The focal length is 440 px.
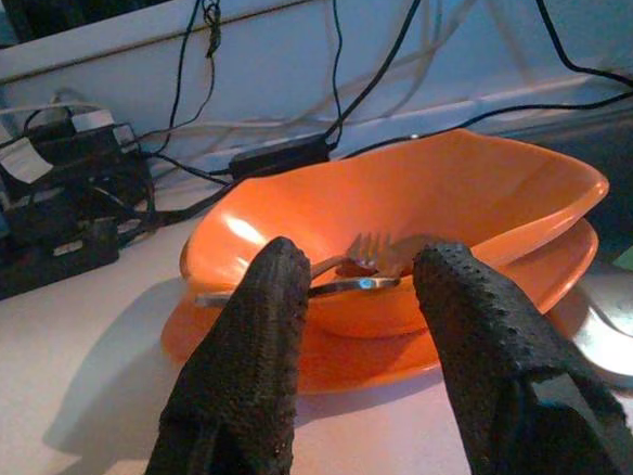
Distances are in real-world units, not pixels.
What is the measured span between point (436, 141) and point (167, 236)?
29.9 centimetres

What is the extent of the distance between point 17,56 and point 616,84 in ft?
2.607

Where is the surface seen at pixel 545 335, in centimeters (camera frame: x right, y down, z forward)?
(3.4, 1.4, 6.4)

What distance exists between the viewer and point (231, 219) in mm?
268

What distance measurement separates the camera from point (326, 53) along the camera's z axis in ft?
1.821

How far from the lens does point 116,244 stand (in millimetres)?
438

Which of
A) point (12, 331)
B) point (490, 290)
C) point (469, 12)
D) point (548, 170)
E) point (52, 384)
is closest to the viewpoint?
point (490, 290)

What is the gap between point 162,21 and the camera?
0.564 meters

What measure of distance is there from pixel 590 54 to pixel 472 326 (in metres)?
0.585

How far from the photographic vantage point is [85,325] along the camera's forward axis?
321 millimetres

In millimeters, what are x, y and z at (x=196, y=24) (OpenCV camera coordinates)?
(-153, -271, 558)

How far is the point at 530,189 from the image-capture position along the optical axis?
219 mm

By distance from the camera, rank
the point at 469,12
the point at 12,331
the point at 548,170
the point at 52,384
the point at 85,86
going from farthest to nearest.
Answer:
the point at 85,86 > the point at 469,12 > the point at 12,331 > the point at 52,384 > the point at 548,170

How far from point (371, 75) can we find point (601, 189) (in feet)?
1.415

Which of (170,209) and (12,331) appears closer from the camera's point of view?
(12,331)

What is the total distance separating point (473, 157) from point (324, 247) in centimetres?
10.7

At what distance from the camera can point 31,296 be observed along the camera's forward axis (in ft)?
1.322

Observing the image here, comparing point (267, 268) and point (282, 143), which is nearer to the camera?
point (267, 268)

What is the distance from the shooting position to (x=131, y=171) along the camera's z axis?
59.1 cm

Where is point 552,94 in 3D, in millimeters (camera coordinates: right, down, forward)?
(295, -178, 536)

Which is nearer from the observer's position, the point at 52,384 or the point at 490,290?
the point at 490,290

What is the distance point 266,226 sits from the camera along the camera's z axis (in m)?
0.278

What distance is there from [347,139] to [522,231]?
0.460 meters
